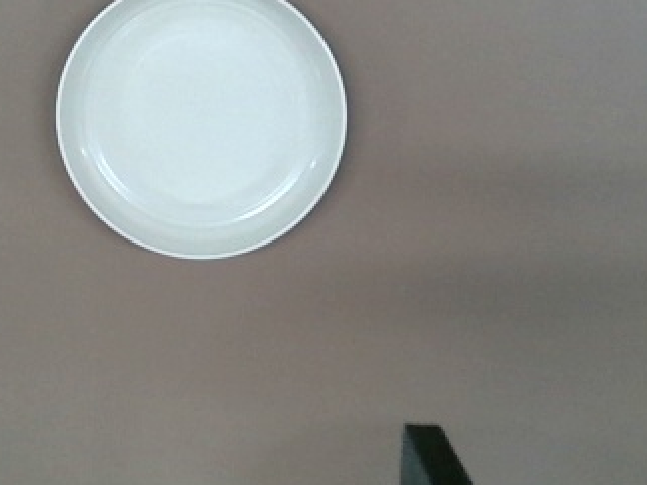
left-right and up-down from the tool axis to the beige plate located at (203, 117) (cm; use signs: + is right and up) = [-0.5, 4.4]
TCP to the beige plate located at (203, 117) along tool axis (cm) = 39.5
